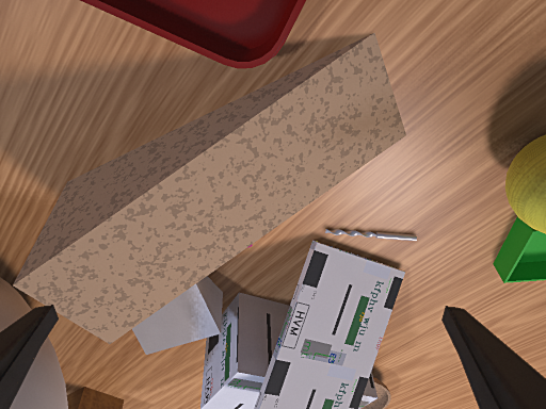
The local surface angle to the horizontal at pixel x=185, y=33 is 89°.
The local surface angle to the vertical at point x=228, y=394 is 90°.
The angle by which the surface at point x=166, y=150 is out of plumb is 0°.
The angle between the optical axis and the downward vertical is 43°.
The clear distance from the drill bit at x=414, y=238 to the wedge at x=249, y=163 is 2 inches.
